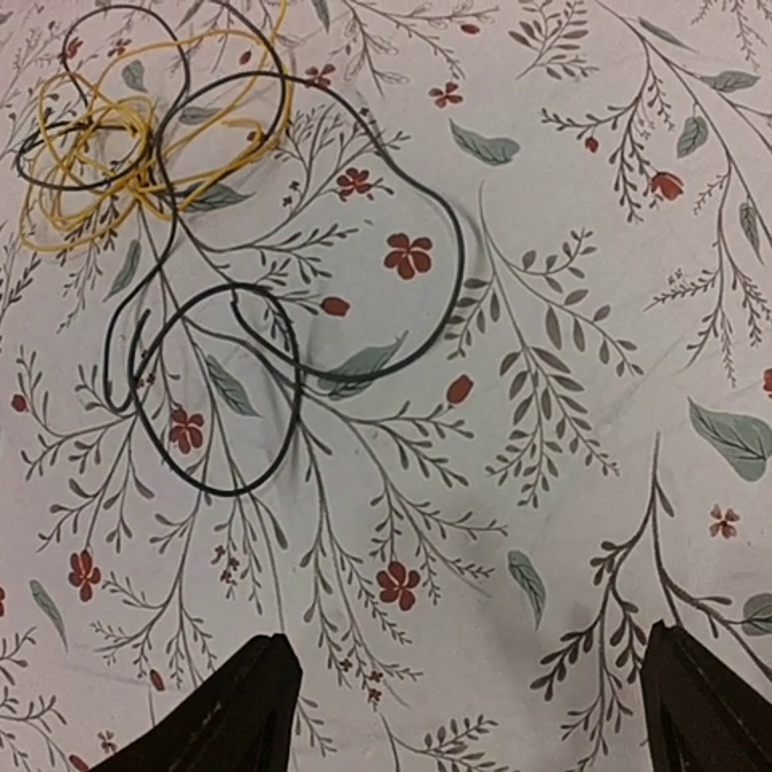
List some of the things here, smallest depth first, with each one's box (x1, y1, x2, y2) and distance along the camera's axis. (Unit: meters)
1. black cable: [14, 0, 466, 497], 0.177 m
2. yellow cable: [19, 29, 294, 254], 0.201 m

